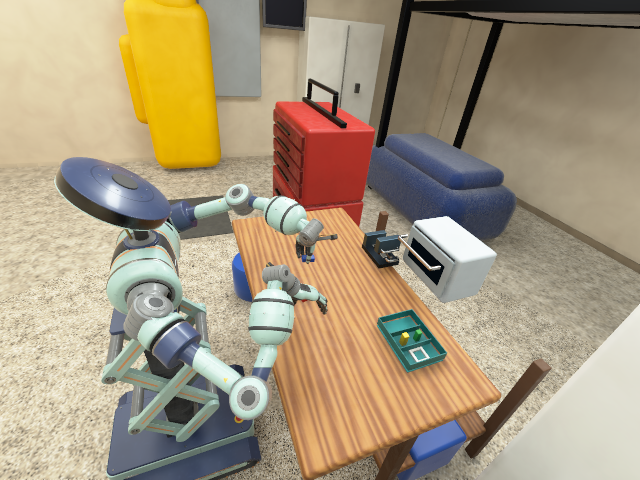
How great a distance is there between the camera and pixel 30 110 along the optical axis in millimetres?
3746

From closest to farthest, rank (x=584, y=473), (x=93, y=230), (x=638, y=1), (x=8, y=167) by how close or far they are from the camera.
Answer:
(x=584, y=473)
(x=638, y=1)
(x=93, y=230)
(x=8, y=167)

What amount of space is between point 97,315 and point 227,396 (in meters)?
1.279

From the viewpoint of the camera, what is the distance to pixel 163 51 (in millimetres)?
3473

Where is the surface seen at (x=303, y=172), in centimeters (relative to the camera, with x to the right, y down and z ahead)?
(-12.6, -51.6, 239.2)

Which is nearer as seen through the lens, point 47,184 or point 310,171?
point 310,171

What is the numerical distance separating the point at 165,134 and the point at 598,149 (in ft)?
16.477

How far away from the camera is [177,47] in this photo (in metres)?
3.498

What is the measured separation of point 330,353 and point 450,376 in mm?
430

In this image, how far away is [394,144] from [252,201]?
308.4 cm

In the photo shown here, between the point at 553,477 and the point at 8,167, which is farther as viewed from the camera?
the point at 8,167

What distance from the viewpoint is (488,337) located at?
236.3 centimetres

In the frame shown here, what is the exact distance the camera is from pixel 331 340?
46.87 inches

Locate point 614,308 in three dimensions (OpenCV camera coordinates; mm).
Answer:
(2589, 602, 2753)

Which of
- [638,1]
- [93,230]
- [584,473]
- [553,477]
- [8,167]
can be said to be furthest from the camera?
[8,167]

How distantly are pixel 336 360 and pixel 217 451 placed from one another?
86.5 centimetres

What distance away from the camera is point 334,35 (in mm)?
4090

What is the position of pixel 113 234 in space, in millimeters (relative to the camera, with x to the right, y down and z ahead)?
(-1992, -53, 3020)

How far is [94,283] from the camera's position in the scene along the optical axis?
247.6 centimetres

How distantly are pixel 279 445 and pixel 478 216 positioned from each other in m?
2.587

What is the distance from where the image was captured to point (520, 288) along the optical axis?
2869mm

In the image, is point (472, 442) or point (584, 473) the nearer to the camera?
point (584, 473)

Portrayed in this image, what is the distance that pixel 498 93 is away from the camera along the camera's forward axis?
173.84 inches
